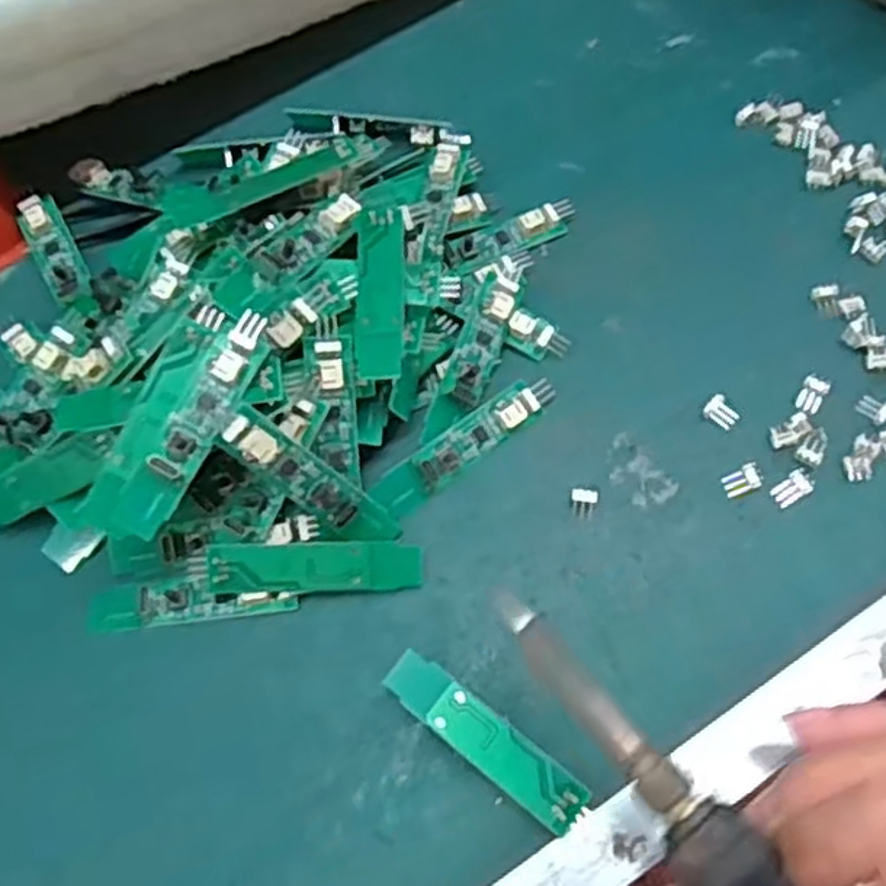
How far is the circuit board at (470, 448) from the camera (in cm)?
29.2
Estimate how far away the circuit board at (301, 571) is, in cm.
27.4
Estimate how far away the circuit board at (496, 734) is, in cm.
25.2
